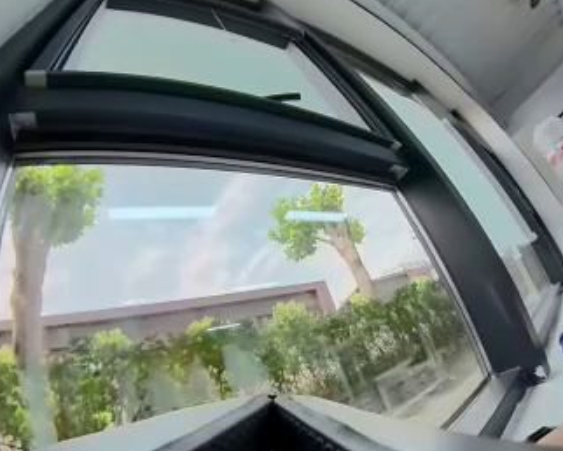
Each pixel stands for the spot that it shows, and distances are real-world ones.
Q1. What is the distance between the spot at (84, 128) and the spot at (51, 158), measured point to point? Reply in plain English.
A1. The estimated distance from the spot at (51, 158) to the spot at (84, 128) is 7.4 cm.

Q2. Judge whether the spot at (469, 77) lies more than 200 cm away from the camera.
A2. Yes.

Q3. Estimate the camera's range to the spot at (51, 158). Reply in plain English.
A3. The spot at (51, 158) sits 32.9 cm from the camera.

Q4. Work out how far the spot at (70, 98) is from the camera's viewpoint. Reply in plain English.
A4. From the viewpoint of this photo, the spot at (70, 98) is 30.8 cm away.

